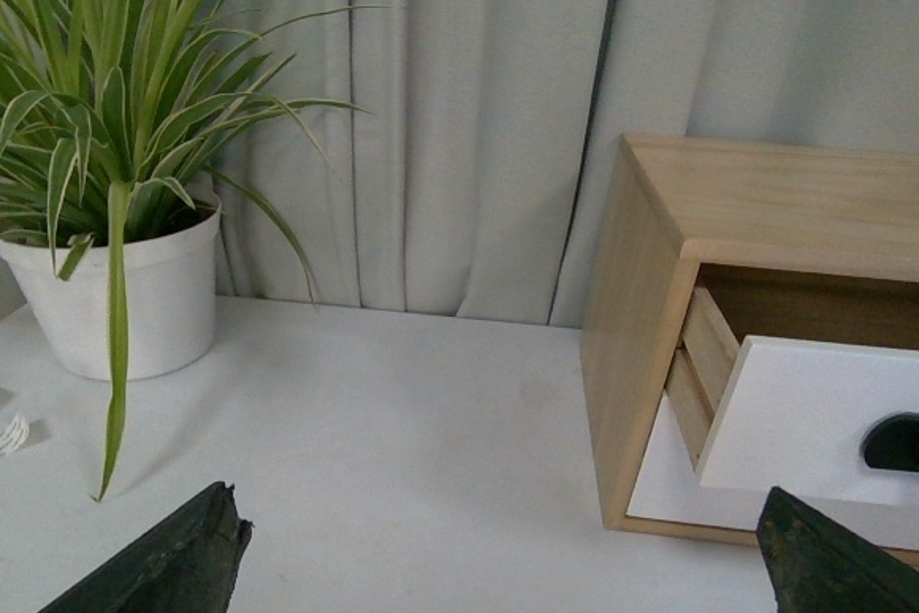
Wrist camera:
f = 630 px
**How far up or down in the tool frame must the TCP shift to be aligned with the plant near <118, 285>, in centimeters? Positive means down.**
7.6

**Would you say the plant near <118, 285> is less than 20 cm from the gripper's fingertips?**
No.

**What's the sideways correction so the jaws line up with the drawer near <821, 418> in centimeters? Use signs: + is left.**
-15.6

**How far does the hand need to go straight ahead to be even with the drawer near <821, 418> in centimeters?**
14.6

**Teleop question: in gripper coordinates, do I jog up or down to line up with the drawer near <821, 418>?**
down

